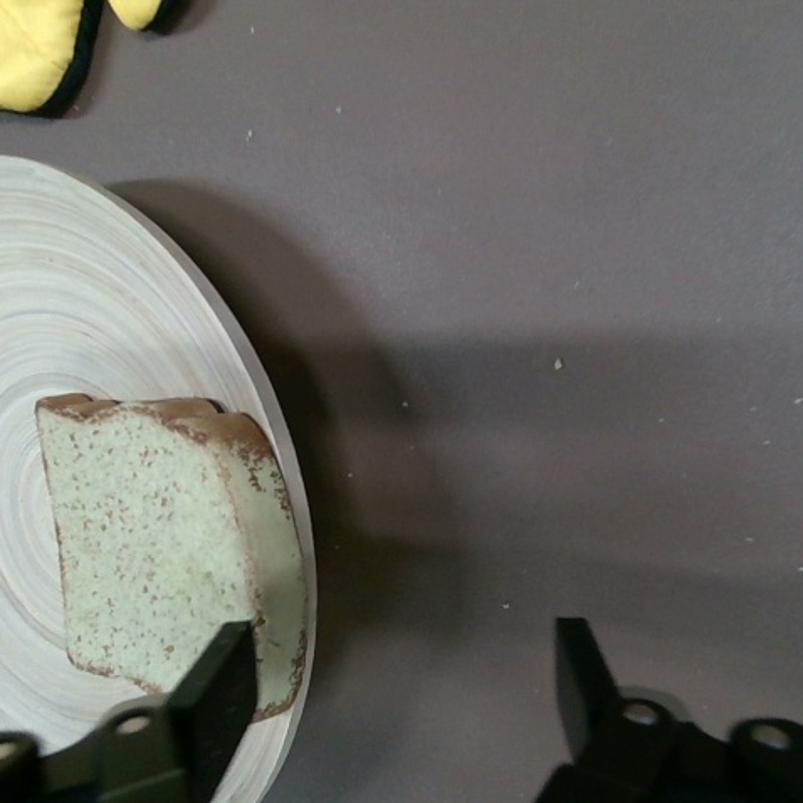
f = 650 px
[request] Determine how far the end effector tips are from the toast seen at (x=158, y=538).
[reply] 4.2 inches
